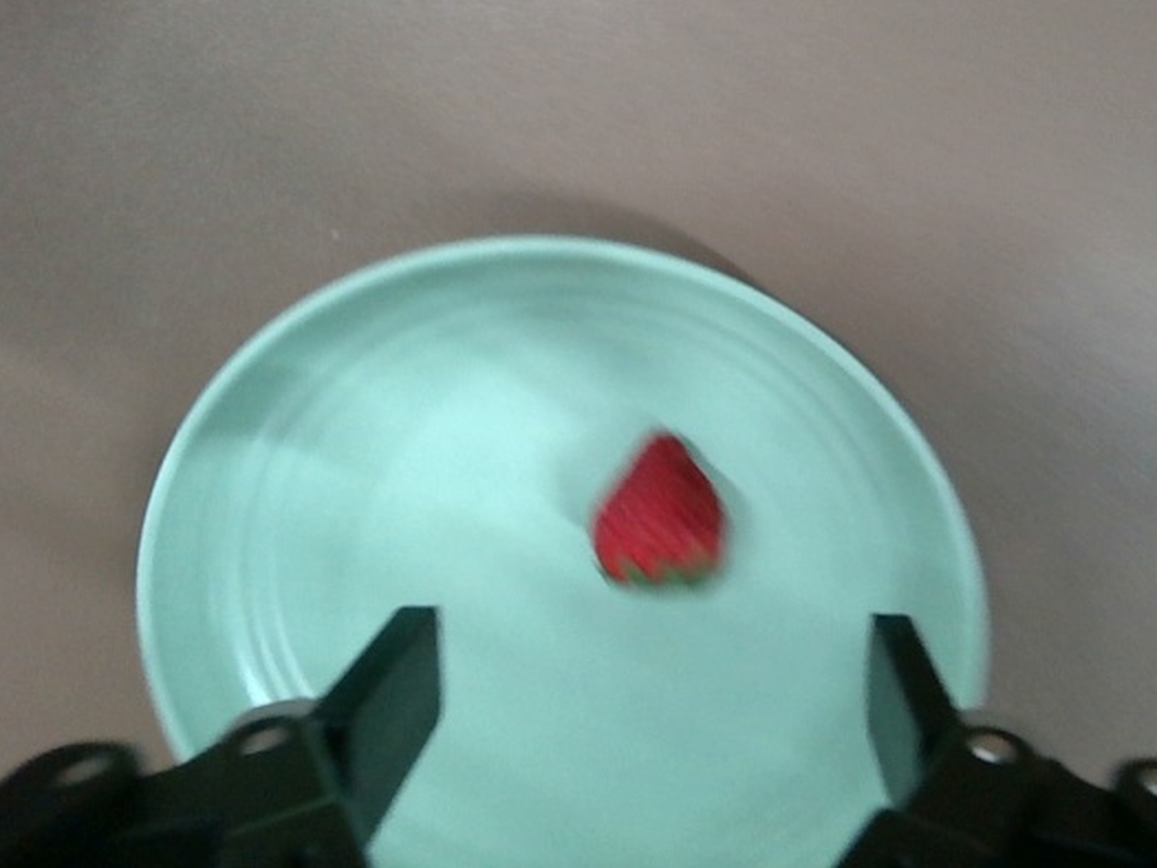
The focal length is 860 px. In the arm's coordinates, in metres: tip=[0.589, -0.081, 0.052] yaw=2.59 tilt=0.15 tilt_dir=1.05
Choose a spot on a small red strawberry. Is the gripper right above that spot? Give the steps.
Small red strawberry: at (660, 527)
Going straight down, the gripper lands at: (661, 594)
Error right in the picture ~ 0.001 m
Error up in the picture ~ 0.016 m
Picture right, in the arm's axes = (cos(yaw), sin(yaw)) = (cos(2.59), sin(2.59)) = (-0.852, 0.524)
Picture up, in the arm's axes = (-sin(yaw), cos(yaw)) = (-0.524, -0.852)
Move = error right * picture right + error up * picture up = 0.001 * (-0.852, 0.524) + 0.016 * (-0.524, -0.852) = (-0.009, -0.013) m
New position = tip + move = (0.589, -0.081) + (-0.009, -0.013) = (0.580, -0.094) m
Length of the move = sqrt((-0.009)**2 + (-0.013)**2) = 0.016 m
Lined up (within 0.02 m)? 0.016 < 0.02, so yes
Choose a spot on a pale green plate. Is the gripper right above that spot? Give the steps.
Pale green plate: at (419, 437)
Going straight down, the gripper lands at: (661, 594)
Error right in the picture ~ -0.058 m
Error up in the picture ~ 0.031 m
Picture right, in the arm's axes = (cos(yaw), sin(yaw)) = (cos(2.59), sin(2.59)) = (-0.852, 0.524)
Picture up, in the arm's axes = (-sin(yaw), cos(yaw)) = (-0.524, -0.852)
Move = error right * picture right + error up * picture up = -0.058 * (-0.852, 0.524) + 0.031 * (-0.524, -0.852) = (0.033, -0.057) m
New position = tip + move = (0.589, -0.081) + (0.033, -0.057) = (0.622, -0.138) m
Length of the move = sqrt(0.033**2 + (-0.057)**2) = 0.066 m
Lined up (within 0.02 m)? 0.066 >= 0.02, so no
